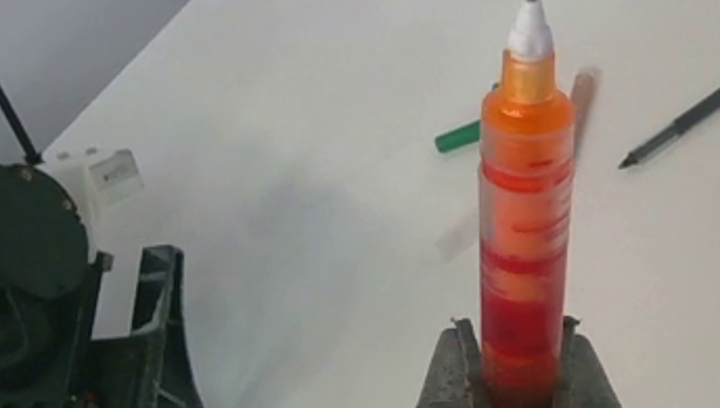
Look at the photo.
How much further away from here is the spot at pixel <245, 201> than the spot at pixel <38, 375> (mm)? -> 189 millimetres behind.
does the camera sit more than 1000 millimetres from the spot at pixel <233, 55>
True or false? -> False.
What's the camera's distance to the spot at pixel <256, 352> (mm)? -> I'd estimate 564 millimetres.
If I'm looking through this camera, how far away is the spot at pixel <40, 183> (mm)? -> Its depth is about 414 millimetres.
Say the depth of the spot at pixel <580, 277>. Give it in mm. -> 477 millimetres.
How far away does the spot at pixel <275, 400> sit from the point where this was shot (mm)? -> 535 millimetres from the camera.
